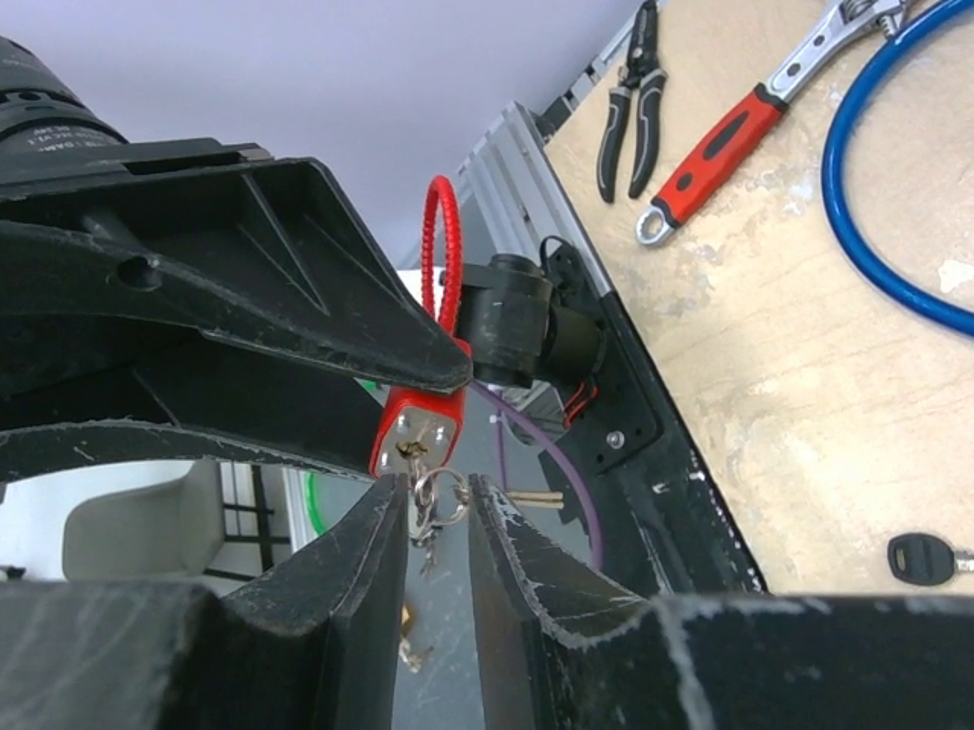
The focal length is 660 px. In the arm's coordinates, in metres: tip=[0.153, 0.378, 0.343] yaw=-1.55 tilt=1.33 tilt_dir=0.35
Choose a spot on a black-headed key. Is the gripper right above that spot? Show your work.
Black-headed key: at (926, 561)
Spot straight below the gripper: (946, 559)
Offset right in the image ~ -0.010 m
Offset up in the image ~ -0.001 m
Image right, in the arm's axes = (cos(yaw), sin(yaw)) = (cos(-1.55), sin(-1.55)) = (0.021, -1.000)
Image up, in the arm's axes = (-sin(yaw), cos(yaw)) = (1.000, 0.021)
Move = offset right * image right + offset up * image up = -0.010 * (0.021, -1.000) + (-0.001) * (1.000, 0.021) = (-0.001, 0.010) m
New position = tip + move = (0.153, 0.378) + (-0.001, 0.010) = (0.152, 0.388) m
Length of the move = sqrt((-0.001)**2 + 0.010**2) = 0.010 m
Lined up (within 0.02 m)? 0.010 < 0.02, so yes
